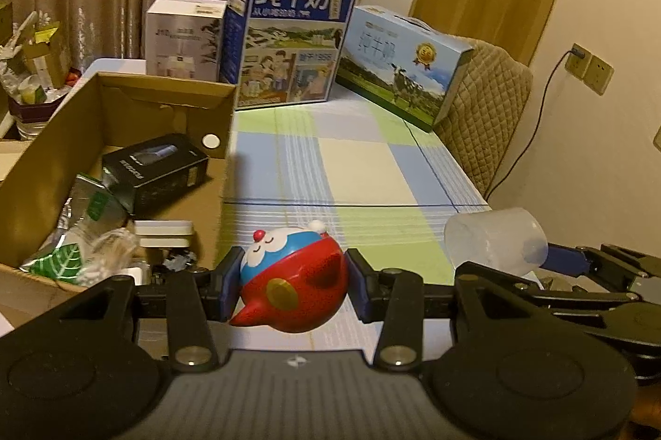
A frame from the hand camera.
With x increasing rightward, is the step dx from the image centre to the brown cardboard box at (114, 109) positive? No.
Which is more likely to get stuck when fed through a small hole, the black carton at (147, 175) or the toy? The black carton.
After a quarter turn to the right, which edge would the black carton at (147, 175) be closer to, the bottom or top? Top.
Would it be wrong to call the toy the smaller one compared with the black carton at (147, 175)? No.
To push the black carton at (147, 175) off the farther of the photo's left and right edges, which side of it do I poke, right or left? Left.
